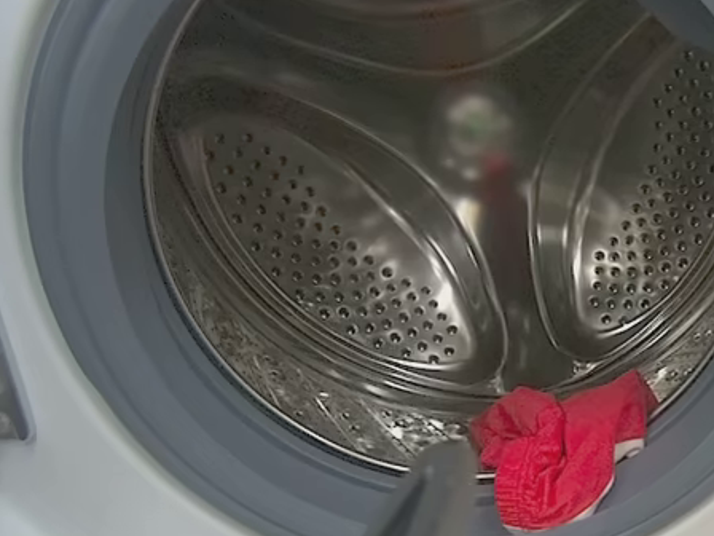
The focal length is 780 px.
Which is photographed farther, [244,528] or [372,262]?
[372,262]

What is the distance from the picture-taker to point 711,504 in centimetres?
35.7

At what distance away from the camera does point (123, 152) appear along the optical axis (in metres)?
0.358

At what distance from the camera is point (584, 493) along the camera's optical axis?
0.373 metres

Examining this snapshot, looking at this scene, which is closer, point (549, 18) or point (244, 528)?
point (244, 528)

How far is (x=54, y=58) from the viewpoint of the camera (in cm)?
33.2

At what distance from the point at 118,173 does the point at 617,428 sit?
0.264 m

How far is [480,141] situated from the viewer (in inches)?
26.71

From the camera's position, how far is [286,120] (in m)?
0.710

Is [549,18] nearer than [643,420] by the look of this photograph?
No

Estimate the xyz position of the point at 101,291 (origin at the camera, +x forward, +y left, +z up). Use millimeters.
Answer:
(364, 99, -12)

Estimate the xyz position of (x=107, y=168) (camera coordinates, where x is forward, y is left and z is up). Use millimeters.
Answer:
(349, 90, 36)

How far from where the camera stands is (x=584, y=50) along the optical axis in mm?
616

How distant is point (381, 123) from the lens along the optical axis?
69.1 centimetres

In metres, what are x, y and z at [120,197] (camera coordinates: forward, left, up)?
(0.363, 0.090, 0.026)

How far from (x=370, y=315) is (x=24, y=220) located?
1.389ft

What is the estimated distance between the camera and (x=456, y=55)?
2.117ft

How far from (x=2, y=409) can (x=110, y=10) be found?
6.82 inches

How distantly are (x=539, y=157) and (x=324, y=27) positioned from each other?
0.626ft

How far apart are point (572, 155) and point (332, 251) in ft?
0.756

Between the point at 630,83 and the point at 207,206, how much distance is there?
0.372 metres
